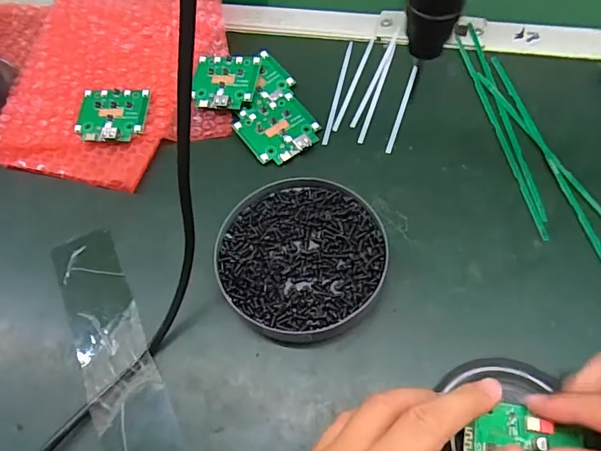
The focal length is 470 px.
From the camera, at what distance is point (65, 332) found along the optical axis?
31.3cm

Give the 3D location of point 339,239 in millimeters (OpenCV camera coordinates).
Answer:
(26, 10, 316)

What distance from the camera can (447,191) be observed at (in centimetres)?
34.7

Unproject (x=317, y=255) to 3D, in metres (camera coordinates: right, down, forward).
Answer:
(0.011, 0.020, 0.313)

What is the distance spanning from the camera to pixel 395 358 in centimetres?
28.9

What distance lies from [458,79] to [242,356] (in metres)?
0.291

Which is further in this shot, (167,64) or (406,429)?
(167,64)

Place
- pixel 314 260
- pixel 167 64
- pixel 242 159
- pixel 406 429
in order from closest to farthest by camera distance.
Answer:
1. pixel 406 429
2. pixel 314 260
3. pixel 242 159
4. pixel 167 64

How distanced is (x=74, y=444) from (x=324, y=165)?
25.3 cm

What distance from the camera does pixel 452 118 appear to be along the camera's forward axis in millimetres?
381

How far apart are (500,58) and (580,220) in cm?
17.5

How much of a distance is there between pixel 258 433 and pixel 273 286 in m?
0.088

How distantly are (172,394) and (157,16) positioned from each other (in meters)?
0.345

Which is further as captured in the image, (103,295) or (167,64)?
(167,64)

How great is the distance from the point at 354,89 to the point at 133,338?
269 millimetres

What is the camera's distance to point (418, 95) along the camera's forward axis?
1.301ft

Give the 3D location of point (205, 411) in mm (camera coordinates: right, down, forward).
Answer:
(-57, 112, 283)

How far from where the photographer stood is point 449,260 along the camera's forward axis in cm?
32.0

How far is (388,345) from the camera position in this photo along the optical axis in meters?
0.293

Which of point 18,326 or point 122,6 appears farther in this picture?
point 122,6

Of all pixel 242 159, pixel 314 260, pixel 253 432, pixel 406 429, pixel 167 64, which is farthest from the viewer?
pixel 167 64

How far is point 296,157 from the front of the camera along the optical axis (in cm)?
37.5

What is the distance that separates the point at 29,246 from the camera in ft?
1.151
